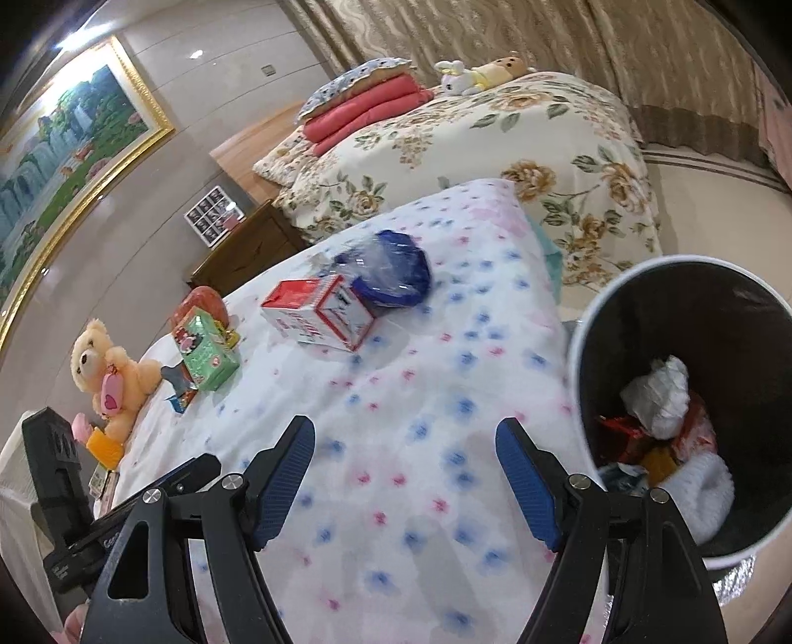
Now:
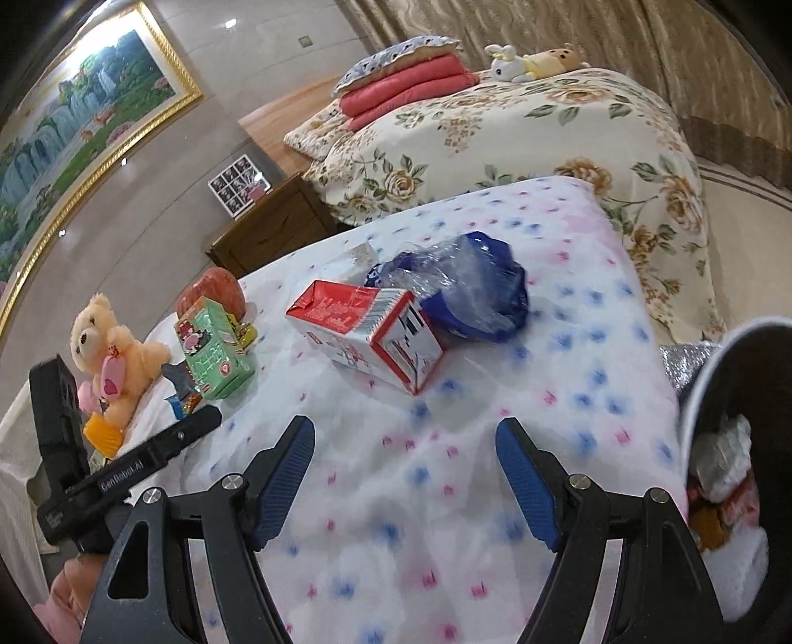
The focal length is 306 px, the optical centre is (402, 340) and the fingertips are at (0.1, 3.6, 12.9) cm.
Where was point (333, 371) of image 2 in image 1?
[299, 349]
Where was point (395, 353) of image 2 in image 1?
[333, 318]
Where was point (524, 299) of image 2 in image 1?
[426, 273]
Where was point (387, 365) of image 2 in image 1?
[329, 328]
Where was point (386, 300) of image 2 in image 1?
[325, 283]
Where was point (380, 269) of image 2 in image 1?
[328, 268]
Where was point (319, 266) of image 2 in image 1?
[285, 274]
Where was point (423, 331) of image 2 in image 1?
[354, 303]
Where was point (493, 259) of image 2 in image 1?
[397, 247]
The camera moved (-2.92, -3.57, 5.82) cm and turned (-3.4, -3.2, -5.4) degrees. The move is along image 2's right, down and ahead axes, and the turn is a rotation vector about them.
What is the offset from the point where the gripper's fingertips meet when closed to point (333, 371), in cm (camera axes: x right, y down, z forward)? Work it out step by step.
In image 1: (299, 349)
Lens distortion: small
With the camera's turn undone = (299, 349) rotated by (3.4, 3.2, 5.4) degrees = (318, 322)
Parallax in y = 322 - 371 = -49 px
Pixels from centre = 322 - 340 = -18 px
Depth = (focal length * move down - pixels from centre * move ahead) / parallax = (306 * (-3.57) - (-18) * 5.82) / (-49) = (-1092.42 - (-104.76)) / (-49) = -987.66 / (-49) = 20.2 cm
Right of the camera = (x - centre x) * depth / focal length = (333 - 402) * 20.2 / 306 = -4.6 cm
Down from the camera = (y - centre y) * depth / focal length = (371 - 340) * 20.2 / 306 = 2.0 cm
Offset = (right, down, depth) - fingertips = (-4.6, 2.0, 20.2) - (0.1, 3.6, 12.9) = (-4.7, -1.6, 7.3) cm
Between the fingers? no
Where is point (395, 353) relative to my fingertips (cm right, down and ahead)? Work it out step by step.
In image 1: (333, 318)
Lens distortion: small
With the camera's turn undone = (333, 318) rotated by (3.4, 3.2, 5.4) degrees = (354, 294)
Parallax in y = 294 - 353 = -59 px
Pixels from centre = 294 - 340 = -46 px
Depth = (focal length * move down - pixels from centre * move ahead) / parallax = (306 * (-3.57) - (-46) * 5.82) / (-59) = (-1092.42 - (-267.72)) / (-59) = -824.7 / (-59) = 14.0 cm
Right of the camera = (x - centre x) * depth / focal length = (395 - 402) * 14.0 / 306 = -0.3 cm
Down from the camera = (y - centre y) * depth / focal length = (353 - 340) * 14.0 / 306 = 0.6 cm
Offset = (right, down, depth) - fingertips = (-0.3, 0.6, 14.0) - (0.1, 3.6, 12.9) = (-0.4, -3.0, 1.1) cm
Between the fingers? no
